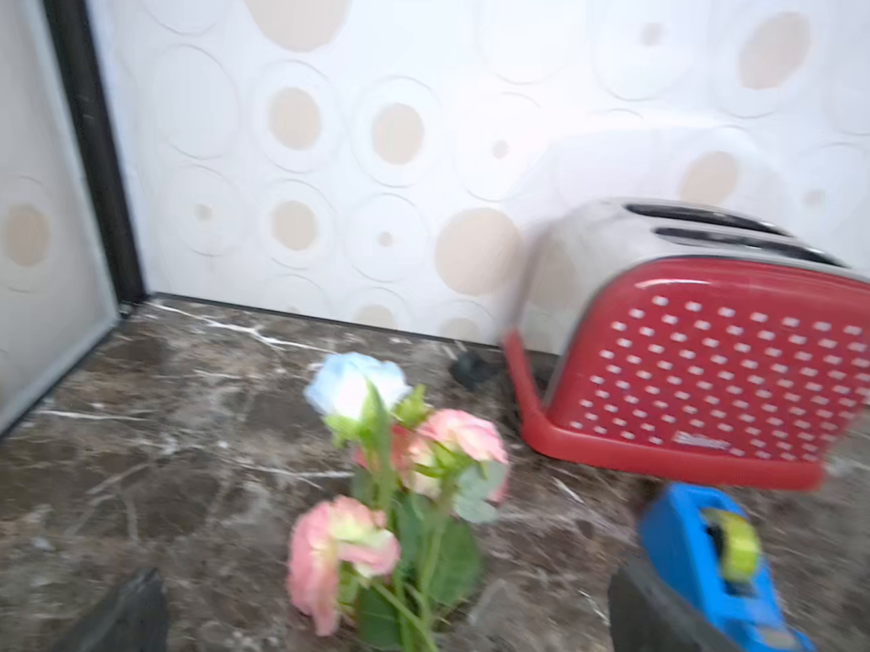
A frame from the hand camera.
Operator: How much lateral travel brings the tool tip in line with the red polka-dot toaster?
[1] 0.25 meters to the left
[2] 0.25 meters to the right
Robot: [2] 0.25 meters to the right
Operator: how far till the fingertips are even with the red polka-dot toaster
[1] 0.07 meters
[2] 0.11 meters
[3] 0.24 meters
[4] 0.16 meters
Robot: [3] 0.24 meters
